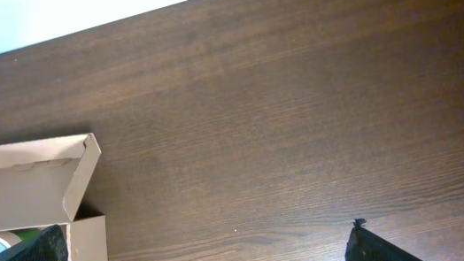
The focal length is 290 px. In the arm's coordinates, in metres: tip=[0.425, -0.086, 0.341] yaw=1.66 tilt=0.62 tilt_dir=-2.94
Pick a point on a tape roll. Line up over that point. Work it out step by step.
Tape roll: pixel (6, 238)
Where the gripper would land: (227, 200)
Gap right in the picture: about -0.297 m
Gap up in the picture: about -0.051 m
Picture right, in the arm's axes = (cos(yaw), sin(yaw)) = (cos(1.66), sin(1.66)) = (-0.089, 0.996)
Picture up, in the arm's axes = (-sin(yaw), cos(yaw)) = (-0.996, -0.089)
Move = gap right * picture right + gap up * picture up = -0.297 * (-0.089, 0.996) + (-0.051) * (-0.996, -0.089) = (0.077, -0.291) m
Target = tip + move = (0.425, -0.086) + (0.077, -0.291) = (0.502, -0.377) m
Distance to move = sqrt(0.077^2 + (-0.291)^2) = 0.301 m
Lined up already (within 0.02 m)? 0.301 >= 0.02, so no
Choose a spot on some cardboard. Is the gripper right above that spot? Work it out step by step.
Cardboard: pixel (13, 189)
Where the gripper would land: (227, 200)
Gap right in the picture: about -0.313 m
Gap up in the picture: about 0.014 m
Picture right, in the arm's axes = (cos(yaw), sin(yaw)) = (cos(1.66), sin(1.66)) = (-0.089, 0.996)
Picture up, in the arm's axes = (-sin(yaw), cos(yaw)) = (-0.996, -0.089)
Move = gap right * picture right + gap up * picture up = -0.313 * (-0.089, 0.996) + 0.014 * (-0.996, -0.089) = (0.014, -0.313) m
Target = tip + move = (0.425, -0.086) + (0.014, -0.313) = (0.439, -0.399) m
Distance to move = sqrt(0.014^2 + (-0.313)^2) = 0.313 m
Lined up (within 0.02 m)? 0.313 >= 0.02, so no
